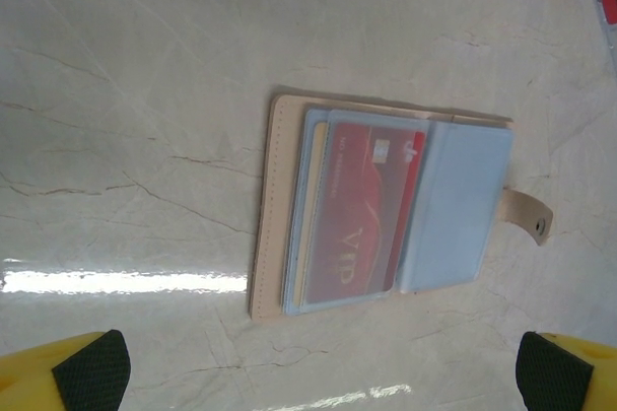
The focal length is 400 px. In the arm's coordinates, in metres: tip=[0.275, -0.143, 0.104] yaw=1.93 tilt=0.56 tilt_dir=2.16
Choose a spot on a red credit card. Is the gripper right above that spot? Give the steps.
Red credit card: at (372, 161)
Going straight down, the gripper lands at: (208, 231)
Gap right in the image ≈ 0.076 m
Gap up in the image ≈ 0.022 m
Image right, in the arm's axes = (cos(yaw), sin(yaw)) = (cos(1.93), sin(1.93)) = (-0.352, 0.936)
Image up, in the arm's axes = (-sin(yaw), cos(yaw)) = (-0.936, -0.352)
Move = gap right × image right + gap up × image up = 0.076 × (-0.352, 0.936) + 0.022 × (-0.936, -0.352) = (-0.047, 0.063) m
Goal = tip + move = (0.275, -0.143) + (-0.047, 0.063) = (0.228, -0.080) m
Distance to move = √((-0.047)² + 0.063²) = 0.079 m
Lined up (within 0.02 m)? 0.079 ≥ 0.02, so no
